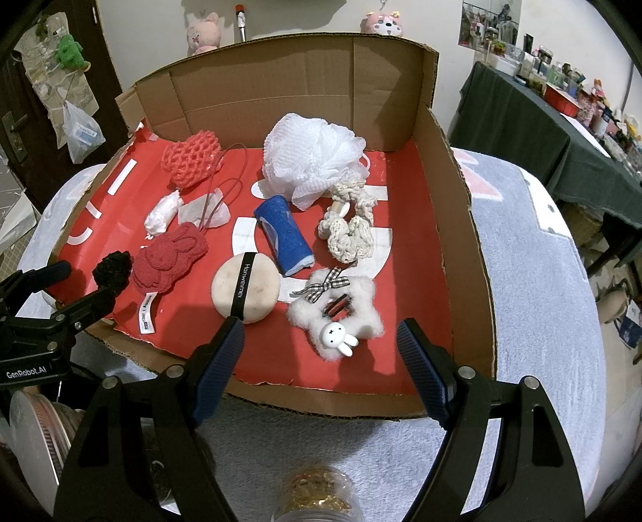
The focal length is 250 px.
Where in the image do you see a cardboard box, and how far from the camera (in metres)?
[462, 225], 0.125 metres

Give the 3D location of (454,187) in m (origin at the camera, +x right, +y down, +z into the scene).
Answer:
(0.086, -0.044, 0.136)

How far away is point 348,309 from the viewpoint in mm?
158

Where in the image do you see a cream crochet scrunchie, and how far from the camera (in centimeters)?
(349,225), 17.1 centimeters

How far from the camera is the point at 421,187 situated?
0.655 feet

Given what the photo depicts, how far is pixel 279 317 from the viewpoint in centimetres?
16.6

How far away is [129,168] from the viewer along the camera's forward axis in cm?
23.5

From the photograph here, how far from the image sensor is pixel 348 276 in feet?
0.552

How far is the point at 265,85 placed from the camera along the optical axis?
21.4cm

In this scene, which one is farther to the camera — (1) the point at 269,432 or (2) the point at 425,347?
(1) the point at 269,432

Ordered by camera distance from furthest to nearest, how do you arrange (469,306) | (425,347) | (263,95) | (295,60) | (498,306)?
1. (263,95)
2. (295,60)
3. (498,306)
4. (469,306)
5. (425,347)

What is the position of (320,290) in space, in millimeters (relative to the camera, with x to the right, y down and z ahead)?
(1, 22, 161)

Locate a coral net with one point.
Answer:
(191,161)

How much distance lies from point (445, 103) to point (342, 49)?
41.45 inches

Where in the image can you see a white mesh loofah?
(313,155)

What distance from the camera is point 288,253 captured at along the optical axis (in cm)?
17.7

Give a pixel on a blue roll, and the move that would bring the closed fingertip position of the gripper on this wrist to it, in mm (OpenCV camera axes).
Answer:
(285,237), offset (-26, -50, 54)

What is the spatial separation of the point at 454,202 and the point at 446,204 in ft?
0.041

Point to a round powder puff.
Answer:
[246, 291]

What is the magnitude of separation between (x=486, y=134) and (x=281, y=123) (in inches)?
36.87

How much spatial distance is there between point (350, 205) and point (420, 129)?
0.109 meters

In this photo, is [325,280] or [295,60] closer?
[325,280]

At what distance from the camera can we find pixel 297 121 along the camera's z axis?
7.51 inches
